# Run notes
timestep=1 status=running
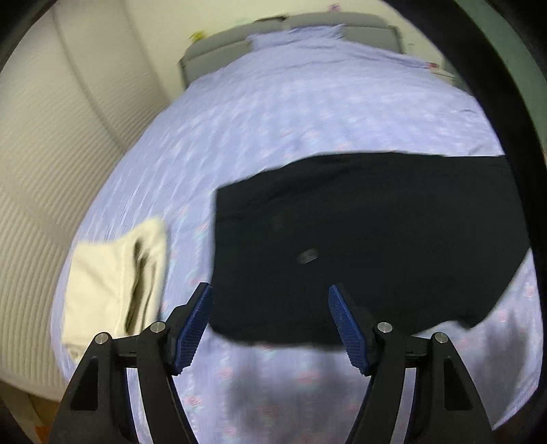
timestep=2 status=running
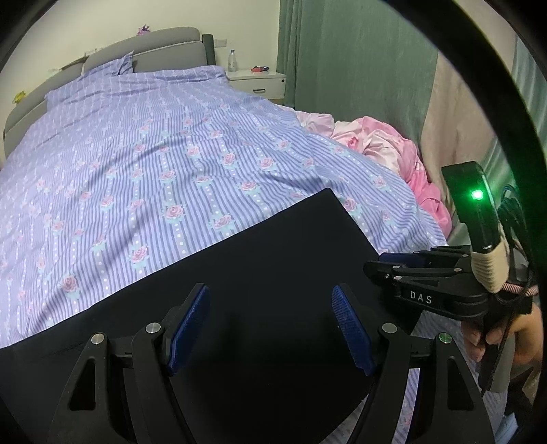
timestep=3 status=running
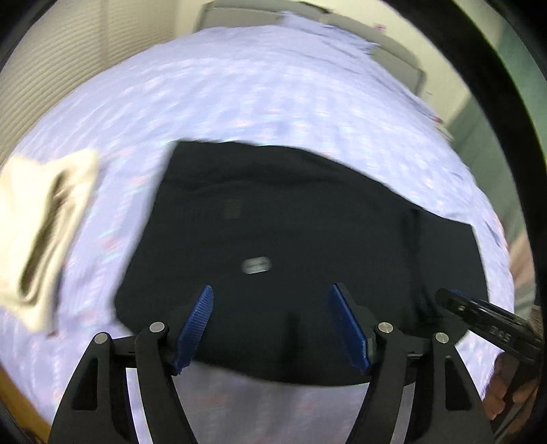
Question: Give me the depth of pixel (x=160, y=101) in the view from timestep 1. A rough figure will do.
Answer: approximately 1.58 m

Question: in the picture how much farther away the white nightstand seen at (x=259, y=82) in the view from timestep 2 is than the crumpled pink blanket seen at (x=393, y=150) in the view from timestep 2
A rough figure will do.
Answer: approximately 0.68 m

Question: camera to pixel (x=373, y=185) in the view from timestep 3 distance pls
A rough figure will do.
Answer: approximately 0.26 m

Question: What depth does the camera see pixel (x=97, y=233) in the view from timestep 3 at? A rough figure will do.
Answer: approximately 0.16 m

